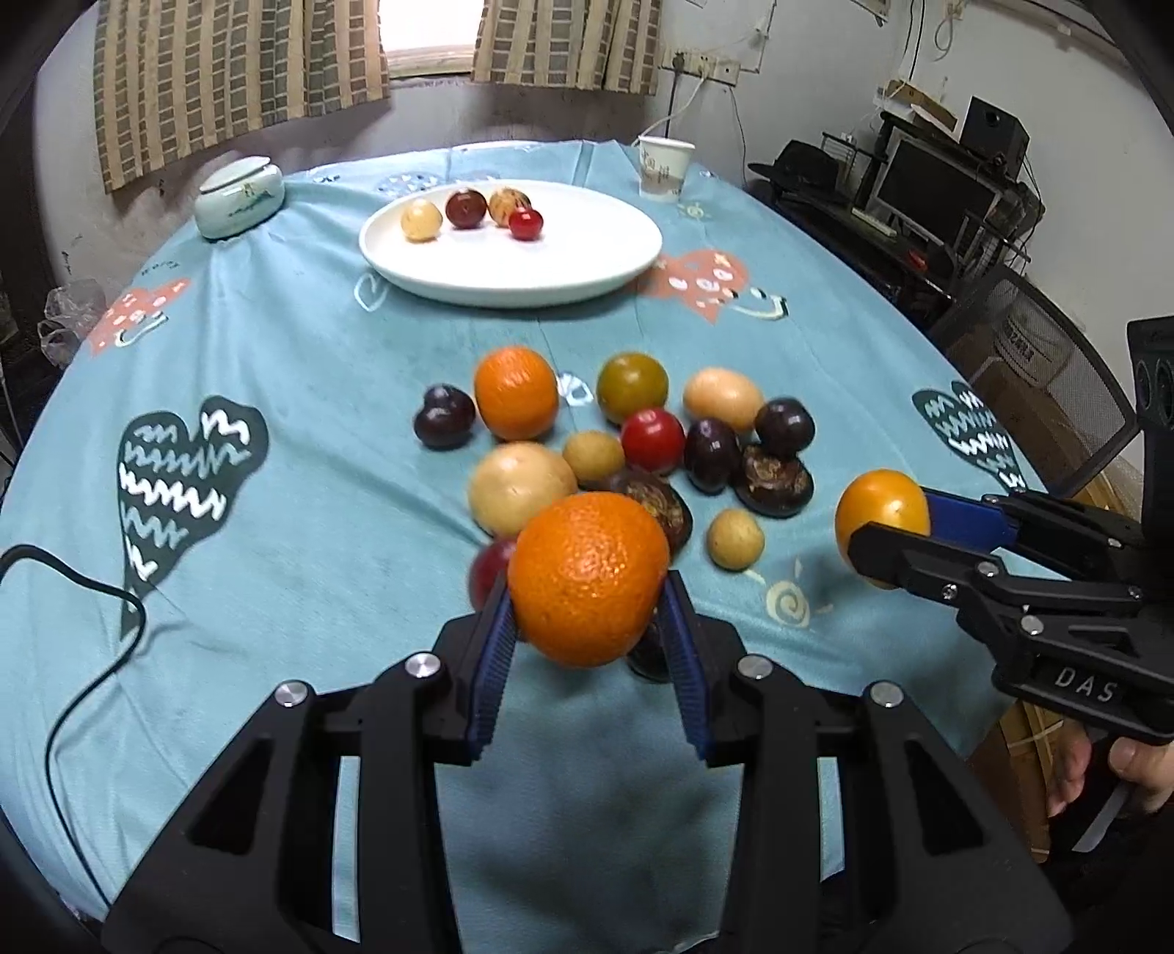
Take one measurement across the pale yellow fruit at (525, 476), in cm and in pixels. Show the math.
Physical size: about 4.3 cm
Opposite edges: (472, 515), (557, 453)
Size in the image = sqrt((557 - 472)^2 + (515 - 453)^2) = 105 px
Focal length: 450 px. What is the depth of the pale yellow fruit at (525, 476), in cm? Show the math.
Distance = focal length * physical size / size in the image = 450 * 4.3 / 105 = 18.4 cm
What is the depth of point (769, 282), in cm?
38.1
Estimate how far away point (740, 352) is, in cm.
30.1
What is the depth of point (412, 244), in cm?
34.7
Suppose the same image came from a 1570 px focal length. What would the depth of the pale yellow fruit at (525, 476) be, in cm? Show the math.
Distance = focal length * physical size / size in the image = 1570 * 4.3 / 105 = 64.3 cm
